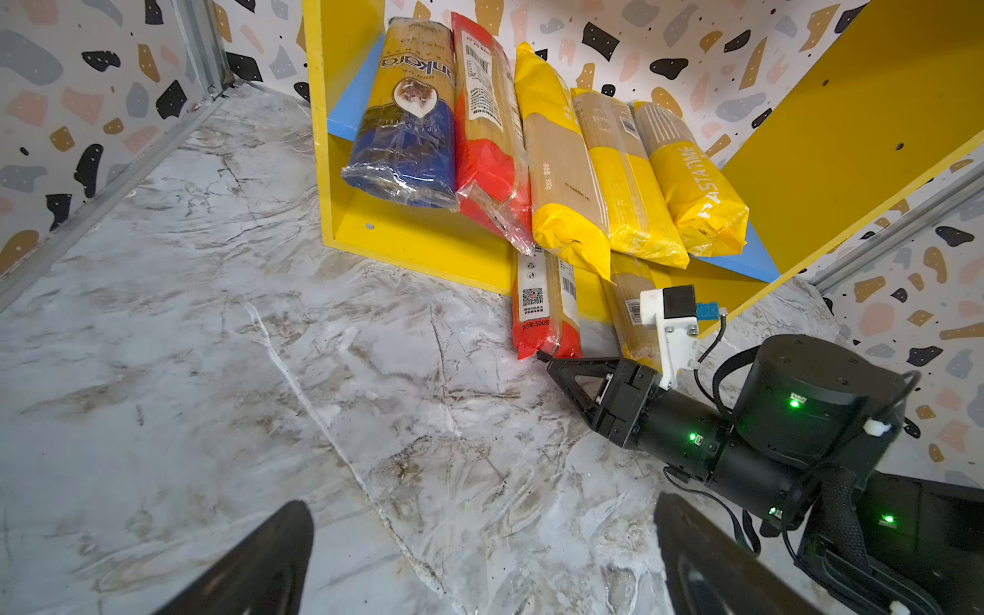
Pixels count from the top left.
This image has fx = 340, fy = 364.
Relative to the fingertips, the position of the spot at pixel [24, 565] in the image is lower.
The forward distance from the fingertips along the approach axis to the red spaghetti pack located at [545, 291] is 312 mm.
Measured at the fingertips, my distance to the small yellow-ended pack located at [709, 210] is 348 mm.
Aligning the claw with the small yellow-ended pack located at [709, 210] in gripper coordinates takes 216 mm right and 32 mm up.
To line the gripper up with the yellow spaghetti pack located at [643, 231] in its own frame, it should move 141 mm right and 21 mm up.
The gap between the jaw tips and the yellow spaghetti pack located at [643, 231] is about 276 mm.
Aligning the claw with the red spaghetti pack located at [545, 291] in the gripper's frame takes 74 mm right and 60 mm down.
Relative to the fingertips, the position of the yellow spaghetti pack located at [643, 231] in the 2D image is higher.
